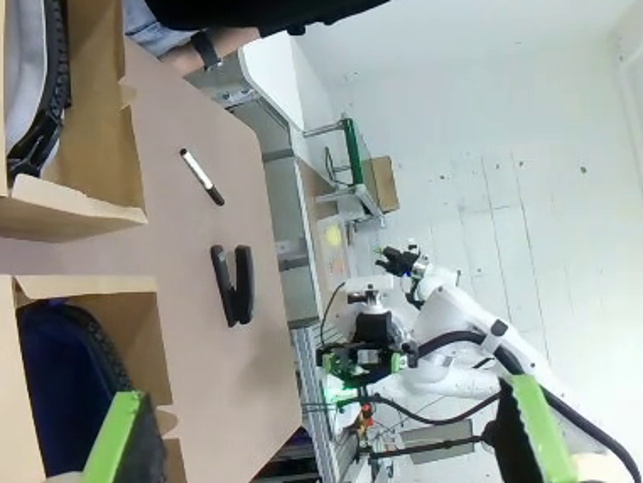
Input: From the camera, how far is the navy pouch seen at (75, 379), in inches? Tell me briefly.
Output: Looks like 14.9 inches.
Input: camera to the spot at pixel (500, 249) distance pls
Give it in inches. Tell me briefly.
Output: Estimated at 126.0 inches.
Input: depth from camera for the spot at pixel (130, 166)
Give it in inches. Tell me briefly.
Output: Roughly 19.5 inches.
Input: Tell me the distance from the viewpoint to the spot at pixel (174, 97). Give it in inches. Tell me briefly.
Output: Estimated at 31.8 inches.
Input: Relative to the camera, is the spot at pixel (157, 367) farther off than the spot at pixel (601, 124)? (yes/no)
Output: no
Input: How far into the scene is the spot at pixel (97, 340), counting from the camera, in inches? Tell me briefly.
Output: 15.1 inches, roughly.
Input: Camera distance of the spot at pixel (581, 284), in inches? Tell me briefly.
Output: 122.6 inches or so.
